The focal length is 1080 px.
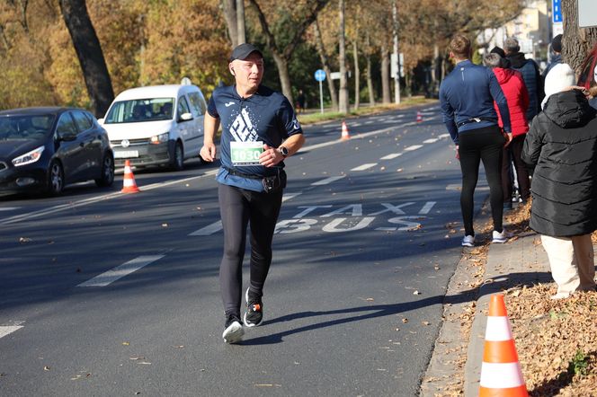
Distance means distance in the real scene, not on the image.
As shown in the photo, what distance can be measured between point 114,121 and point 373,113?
136 feet

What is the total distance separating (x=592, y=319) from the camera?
6340 mm

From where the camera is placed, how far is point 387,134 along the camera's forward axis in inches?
1443

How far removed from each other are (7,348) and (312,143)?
88.1 feet

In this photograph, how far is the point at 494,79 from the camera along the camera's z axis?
33.4 feet

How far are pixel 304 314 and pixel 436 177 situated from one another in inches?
458

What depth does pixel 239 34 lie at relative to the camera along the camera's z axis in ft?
143

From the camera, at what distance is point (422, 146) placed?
28.7 meters

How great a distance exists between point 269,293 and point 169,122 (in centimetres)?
1549

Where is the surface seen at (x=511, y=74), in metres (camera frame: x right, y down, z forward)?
(2.41, -1.40, 12.27)

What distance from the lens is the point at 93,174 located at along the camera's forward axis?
1989 centimetres

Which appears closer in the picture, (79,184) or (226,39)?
(79,184)

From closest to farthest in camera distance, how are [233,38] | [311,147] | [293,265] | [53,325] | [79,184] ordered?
1. [53,325]
2. [293,265]
3. [79,184]
4. [311,147]
5. [233,38]

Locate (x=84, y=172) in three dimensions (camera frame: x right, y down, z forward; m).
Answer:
(-3.84, -0.48, 19.47)

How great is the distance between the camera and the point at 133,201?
55.3 feet

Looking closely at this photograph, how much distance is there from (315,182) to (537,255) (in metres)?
9.70

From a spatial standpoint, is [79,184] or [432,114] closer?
[79,184]

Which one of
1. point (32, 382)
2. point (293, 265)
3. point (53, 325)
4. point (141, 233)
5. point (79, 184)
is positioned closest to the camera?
point (32, 382)

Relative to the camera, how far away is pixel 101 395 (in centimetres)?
570

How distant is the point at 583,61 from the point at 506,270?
2.78 m

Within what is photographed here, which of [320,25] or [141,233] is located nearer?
[141,233]

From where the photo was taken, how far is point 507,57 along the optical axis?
13352 mm

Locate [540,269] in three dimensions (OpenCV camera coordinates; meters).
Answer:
(1.93, 0.56, 8.62)
